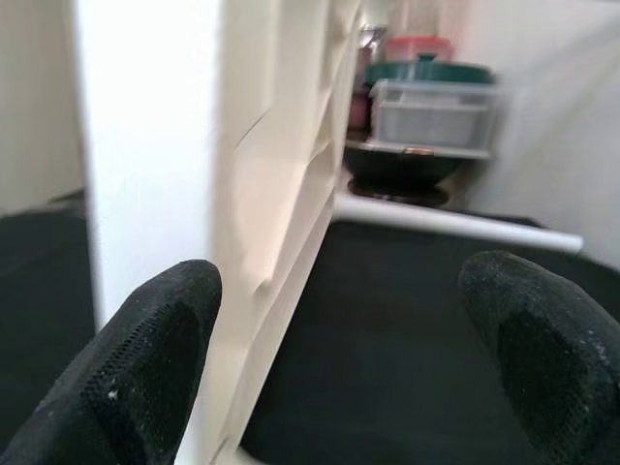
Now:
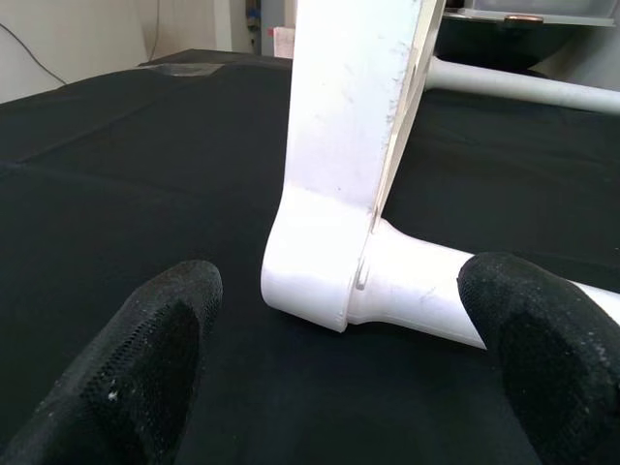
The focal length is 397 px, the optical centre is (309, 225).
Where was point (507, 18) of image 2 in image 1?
[405, 150]
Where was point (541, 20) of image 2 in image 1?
[431, 154]
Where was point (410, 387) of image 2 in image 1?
out of view
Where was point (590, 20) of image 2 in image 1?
[471, 153]
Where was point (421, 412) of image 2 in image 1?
out of view
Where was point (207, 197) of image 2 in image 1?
hidden
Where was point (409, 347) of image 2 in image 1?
out of view
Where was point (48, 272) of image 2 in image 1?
out of view
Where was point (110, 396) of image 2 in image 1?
on the gripper
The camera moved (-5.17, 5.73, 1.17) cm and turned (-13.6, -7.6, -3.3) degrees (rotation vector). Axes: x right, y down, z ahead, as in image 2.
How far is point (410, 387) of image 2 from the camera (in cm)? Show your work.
In image 1: out of view, so can't triangulate
Depth by eye: about 17.8 cm
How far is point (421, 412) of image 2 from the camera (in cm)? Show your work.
In image 1: out of view, so can't triangulate
Depth by eye: about 16.9 cm
